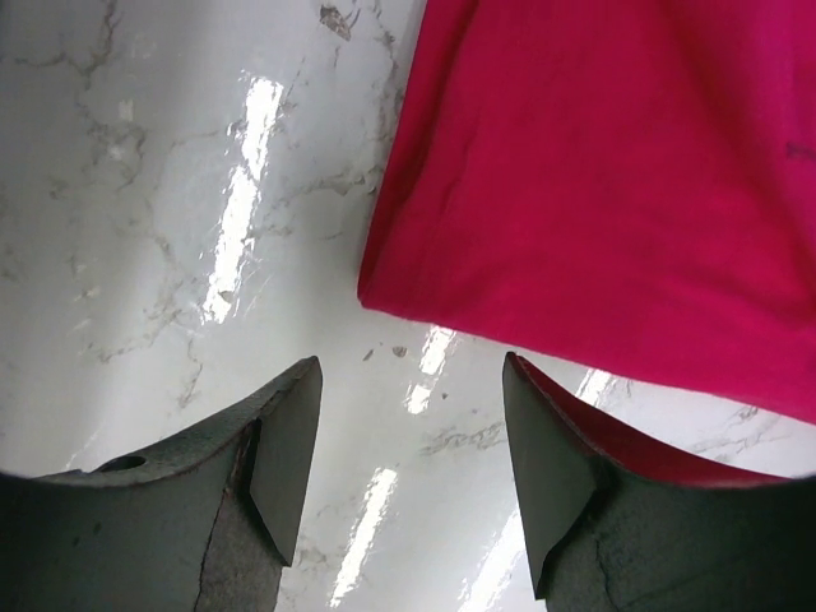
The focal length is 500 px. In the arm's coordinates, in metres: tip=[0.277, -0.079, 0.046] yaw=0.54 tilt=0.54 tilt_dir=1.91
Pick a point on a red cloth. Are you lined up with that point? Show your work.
Red cloth: pixel (596, 203)
Going straight down, the gripper lands at: (398, 323)
Offset right in the picture ≈ 0.068 m
Offset up in the picture ≈ 0.043 m
Picture right, in the arm's axes = (cos(yaw), sin(yaw)) = (cos(0.54), sin(0.54)) = (0.858, 0.514)
Picture up, in the arm's axes = (-sin(yaw), cos(yaw)) = (-0.514, 0.858)
Move = offset right × picture right + offset up × picture up = 0.068 × (0.858, 0.514) + 0.043 × (-0.514, 0.858) = (0.036, 0.072) m
New position = tip + move = (0.277, -0.079) + (0.036, 0.072) = (0.313, -0.007) m
Distance to move = √(0.036² + 0.072²) = 0.080 m
Lined up (within 0.02 m)? 0.080 ≥ 0.02, so no
